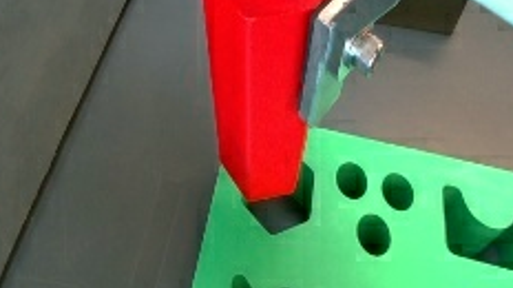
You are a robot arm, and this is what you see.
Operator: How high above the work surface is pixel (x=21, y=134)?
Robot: 30 millimetres
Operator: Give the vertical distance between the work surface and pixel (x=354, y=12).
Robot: 192 millimetres
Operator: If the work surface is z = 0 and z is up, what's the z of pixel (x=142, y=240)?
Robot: 0 millimetres
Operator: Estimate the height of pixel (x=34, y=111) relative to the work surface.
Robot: 29 millimetres
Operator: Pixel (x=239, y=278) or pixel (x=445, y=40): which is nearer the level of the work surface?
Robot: pixel (x=445, y=40)
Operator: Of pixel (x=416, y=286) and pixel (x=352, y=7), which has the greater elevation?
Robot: pixel (x=352, y=7)
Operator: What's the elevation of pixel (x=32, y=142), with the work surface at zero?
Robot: 21 millimetres
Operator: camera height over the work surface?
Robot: 265 millimetres
